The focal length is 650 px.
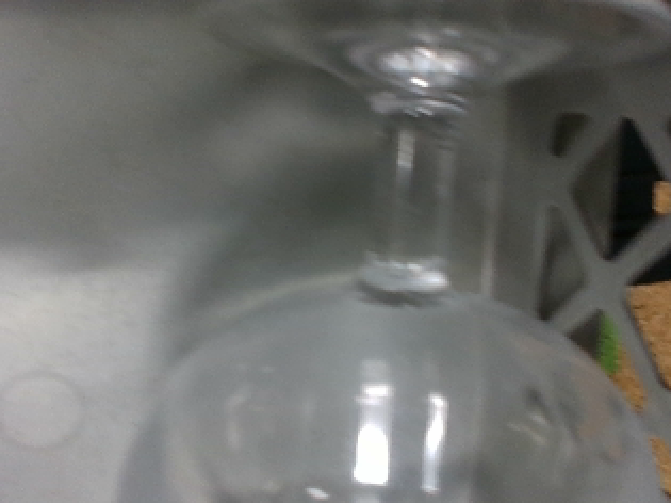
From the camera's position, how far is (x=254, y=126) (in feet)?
0.42

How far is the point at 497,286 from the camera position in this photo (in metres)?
0.15

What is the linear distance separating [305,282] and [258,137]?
1.26 inches

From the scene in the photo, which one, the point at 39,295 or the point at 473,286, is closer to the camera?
the point at 39,295

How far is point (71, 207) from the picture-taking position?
124mm

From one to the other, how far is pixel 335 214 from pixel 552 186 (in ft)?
0.15

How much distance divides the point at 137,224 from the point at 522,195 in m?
0.08

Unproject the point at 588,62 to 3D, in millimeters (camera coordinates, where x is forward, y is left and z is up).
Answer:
(121, -47, 35)

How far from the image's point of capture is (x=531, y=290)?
143 mm

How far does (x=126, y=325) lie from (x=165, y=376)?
0.045ft

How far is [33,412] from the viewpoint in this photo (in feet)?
0.43

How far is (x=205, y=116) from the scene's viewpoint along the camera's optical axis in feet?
0.41

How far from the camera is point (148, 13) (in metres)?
0.12

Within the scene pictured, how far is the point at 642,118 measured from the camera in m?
0.11

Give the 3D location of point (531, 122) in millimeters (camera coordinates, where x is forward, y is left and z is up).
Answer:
(136, -41, 27)

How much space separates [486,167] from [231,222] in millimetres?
56

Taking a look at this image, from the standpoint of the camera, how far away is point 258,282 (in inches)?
5.36

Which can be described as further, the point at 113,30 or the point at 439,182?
the point at 439,182

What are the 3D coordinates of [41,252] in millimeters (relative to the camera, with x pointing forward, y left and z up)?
(124, 55, 0)

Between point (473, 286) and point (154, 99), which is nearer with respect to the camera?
point (154, 99)
